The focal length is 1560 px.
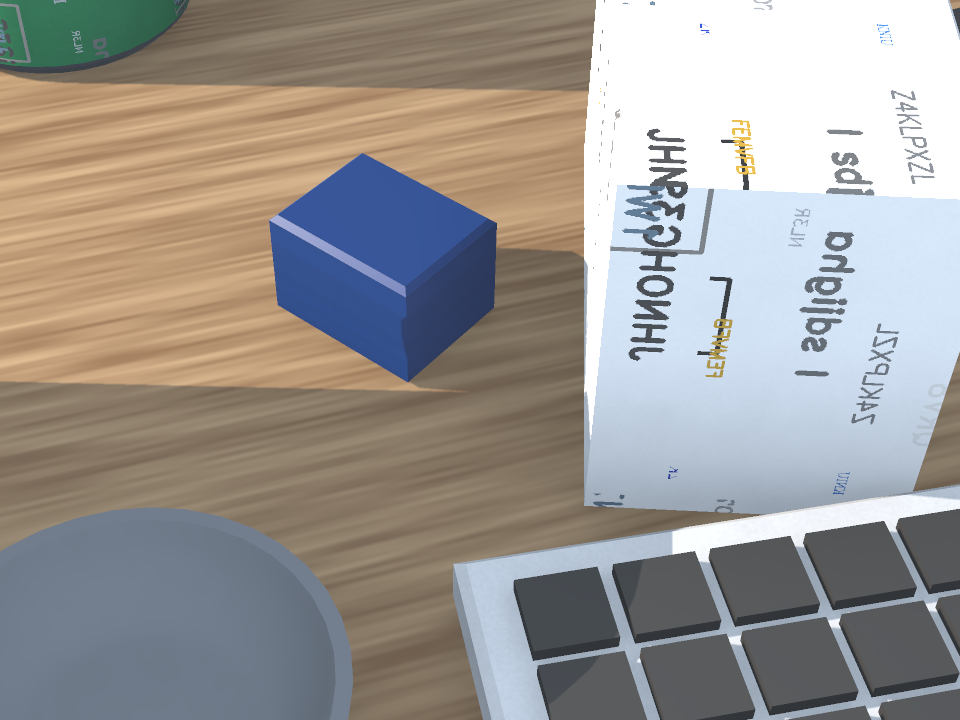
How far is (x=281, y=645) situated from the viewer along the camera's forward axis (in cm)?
28.7

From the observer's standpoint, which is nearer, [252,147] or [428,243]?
[428,243]

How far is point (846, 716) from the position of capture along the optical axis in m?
0.270

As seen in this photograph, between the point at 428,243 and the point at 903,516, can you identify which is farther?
the point at 428,243

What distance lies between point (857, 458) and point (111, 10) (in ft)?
0.763

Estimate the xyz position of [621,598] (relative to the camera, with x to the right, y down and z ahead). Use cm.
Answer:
(2.6, 4.4, 28.9)

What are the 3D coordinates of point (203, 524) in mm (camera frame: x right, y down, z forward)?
(-52, 31, 293)

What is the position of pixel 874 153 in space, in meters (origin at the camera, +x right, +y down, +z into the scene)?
(0.068, -0.035, 0.268)

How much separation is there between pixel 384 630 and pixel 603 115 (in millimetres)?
111

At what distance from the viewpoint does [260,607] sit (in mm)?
291

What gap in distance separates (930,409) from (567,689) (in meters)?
0.089

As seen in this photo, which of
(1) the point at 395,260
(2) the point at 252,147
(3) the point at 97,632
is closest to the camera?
(3) the point at 97,632

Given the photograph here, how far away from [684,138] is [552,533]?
0.297 feet

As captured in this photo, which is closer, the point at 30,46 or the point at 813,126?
the point at 813,126

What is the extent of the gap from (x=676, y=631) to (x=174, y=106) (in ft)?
0.700

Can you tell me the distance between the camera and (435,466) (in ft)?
1.083

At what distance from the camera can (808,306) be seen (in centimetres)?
28.0

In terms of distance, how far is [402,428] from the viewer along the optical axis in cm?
33.8

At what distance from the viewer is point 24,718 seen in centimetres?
28.1

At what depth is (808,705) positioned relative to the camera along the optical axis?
0.273 meters

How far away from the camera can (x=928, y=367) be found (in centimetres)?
28.9

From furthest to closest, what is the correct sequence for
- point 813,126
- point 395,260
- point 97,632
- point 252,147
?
point 252,147 → point 395,260 → point 97,632 → point 813,126
